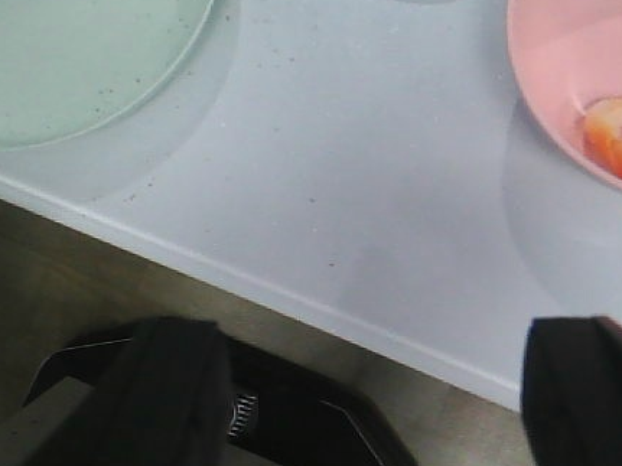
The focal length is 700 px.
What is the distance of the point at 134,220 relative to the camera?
32.1cm

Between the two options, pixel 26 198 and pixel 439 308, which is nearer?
pixel 439 308

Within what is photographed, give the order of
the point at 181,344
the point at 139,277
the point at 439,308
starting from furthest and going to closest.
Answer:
the point at 139,277
the point at 439,308
the point at 181,344

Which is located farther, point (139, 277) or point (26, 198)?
point (139, 277)

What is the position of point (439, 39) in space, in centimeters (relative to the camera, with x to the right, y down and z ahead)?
(5.8, -8.7, 31.0)

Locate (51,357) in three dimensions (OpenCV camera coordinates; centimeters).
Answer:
(-38.5, 18.3, 111.5)

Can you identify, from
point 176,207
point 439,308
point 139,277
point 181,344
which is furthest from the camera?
point 139,277

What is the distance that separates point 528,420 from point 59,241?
120.4 centimetres

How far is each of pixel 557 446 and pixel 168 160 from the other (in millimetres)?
256

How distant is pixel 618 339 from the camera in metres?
0.094

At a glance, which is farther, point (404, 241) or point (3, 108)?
point (3, 108)

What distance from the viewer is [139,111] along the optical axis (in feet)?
1.072

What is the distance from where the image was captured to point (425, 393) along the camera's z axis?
3.486 ft

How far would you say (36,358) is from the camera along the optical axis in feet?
3.949

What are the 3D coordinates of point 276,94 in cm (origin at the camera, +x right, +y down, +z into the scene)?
(-1.6, -6.3, 31.9)

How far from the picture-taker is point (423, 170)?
0.994ft

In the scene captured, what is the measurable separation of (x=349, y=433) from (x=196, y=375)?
2.902 ft

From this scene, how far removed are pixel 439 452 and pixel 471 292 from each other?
2.686 ft

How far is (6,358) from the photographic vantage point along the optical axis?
3.986 ft

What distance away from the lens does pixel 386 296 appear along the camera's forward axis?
29.8 centimetres

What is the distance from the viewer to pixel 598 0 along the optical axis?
0.280m

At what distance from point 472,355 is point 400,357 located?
0.030m

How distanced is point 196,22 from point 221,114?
0.045 m
